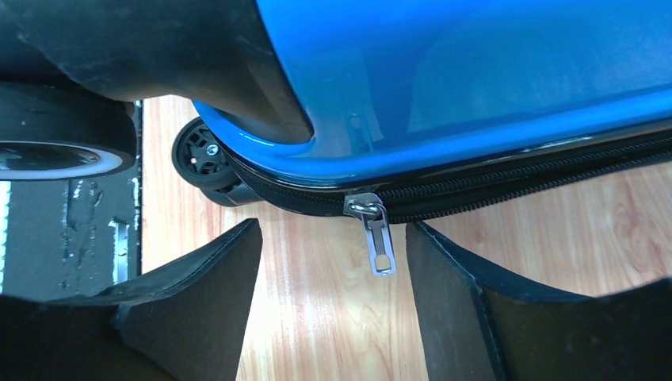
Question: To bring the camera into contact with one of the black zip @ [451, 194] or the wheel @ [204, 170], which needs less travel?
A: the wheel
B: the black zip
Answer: B

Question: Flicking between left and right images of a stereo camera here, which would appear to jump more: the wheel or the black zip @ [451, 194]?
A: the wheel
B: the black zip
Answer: B

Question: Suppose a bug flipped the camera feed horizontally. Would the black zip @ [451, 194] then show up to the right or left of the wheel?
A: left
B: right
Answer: A

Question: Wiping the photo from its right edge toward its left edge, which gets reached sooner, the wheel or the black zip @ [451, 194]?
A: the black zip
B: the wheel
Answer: A

